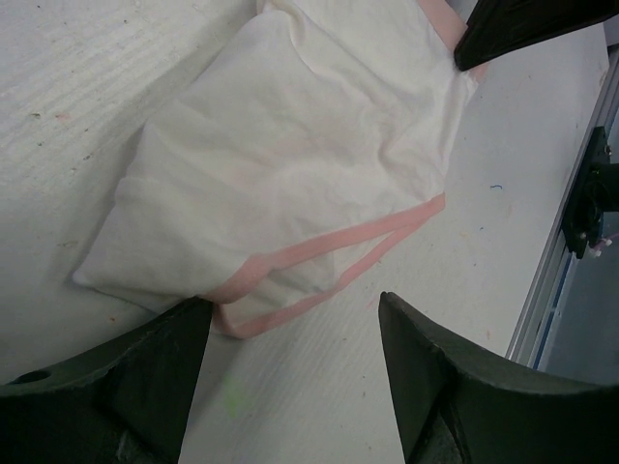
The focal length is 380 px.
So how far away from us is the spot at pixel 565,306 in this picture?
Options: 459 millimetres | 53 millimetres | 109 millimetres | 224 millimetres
459 millimetres
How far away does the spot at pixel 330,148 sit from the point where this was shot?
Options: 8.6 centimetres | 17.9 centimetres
17.9 centimetres
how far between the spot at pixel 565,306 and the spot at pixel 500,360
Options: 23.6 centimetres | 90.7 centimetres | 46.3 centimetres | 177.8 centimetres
46.3 centimetres
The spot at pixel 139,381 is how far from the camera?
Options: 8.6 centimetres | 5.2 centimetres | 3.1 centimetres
8.6 centimetres
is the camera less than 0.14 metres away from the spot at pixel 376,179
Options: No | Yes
No
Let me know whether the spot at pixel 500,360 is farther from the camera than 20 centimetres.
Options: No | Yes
No
